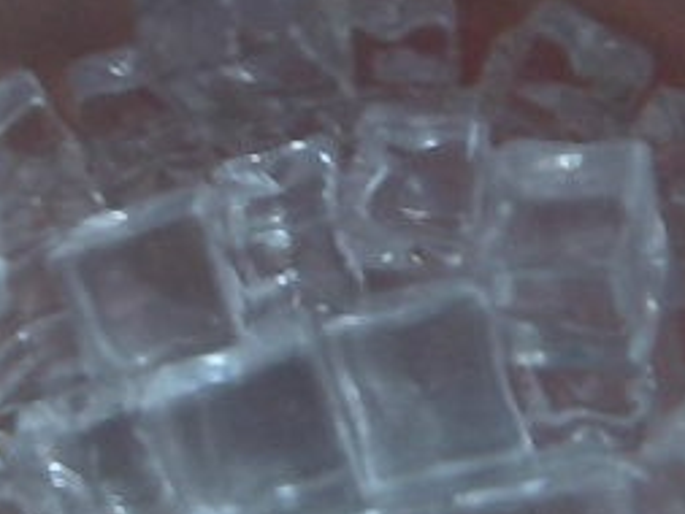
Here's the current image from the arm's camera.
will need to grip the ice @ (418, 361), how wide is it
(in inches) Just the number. 0.8
